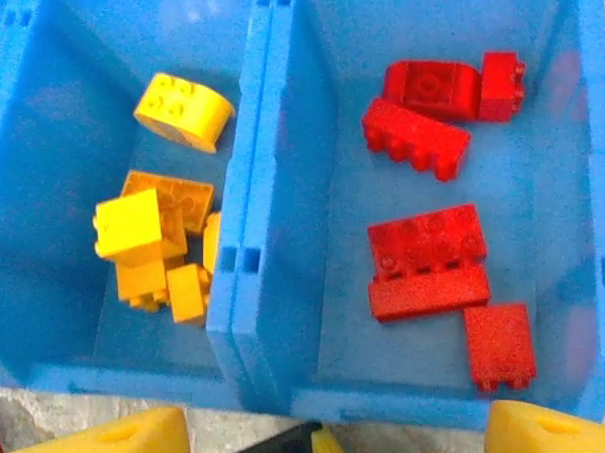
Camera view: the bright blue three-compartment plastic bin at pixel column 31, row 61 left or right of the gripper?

left

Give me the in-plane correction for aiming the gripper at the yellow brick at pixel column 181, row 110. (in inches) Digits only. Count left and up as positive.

[3.8, 0.1]

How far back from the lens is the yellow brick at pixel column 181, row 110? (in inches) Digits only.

13.1

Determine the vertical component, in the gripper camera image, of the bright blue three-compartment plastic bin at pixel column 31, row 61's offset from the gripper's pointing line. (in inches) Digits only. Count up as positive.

1.5

